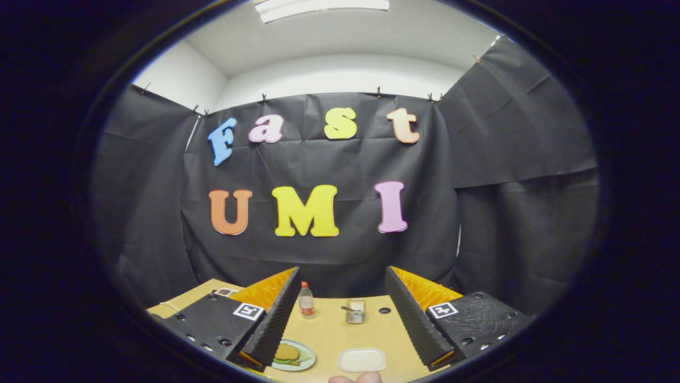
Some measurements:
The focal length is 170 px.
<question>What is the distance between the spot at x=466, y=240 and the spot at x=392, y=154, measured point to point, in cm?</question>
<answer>approx 72.1 centimetres</answer>
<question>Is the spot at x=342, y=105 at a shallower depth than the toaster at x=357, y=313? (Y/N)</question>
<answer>N</answer>
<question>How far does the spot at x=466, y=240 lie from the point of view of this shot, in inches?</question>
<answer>Looks like 29.8 inches.</answer>
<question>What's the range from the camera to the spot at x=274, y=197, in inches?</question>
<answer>35.4 inches or so.</answer>
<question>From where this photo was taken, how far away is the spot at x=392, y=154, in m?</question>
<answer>Somewhere near 0.927 metres.</answer>
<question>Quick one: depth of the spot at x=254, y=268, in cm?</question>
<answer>The depth is 82.4 centimetres.</answer>
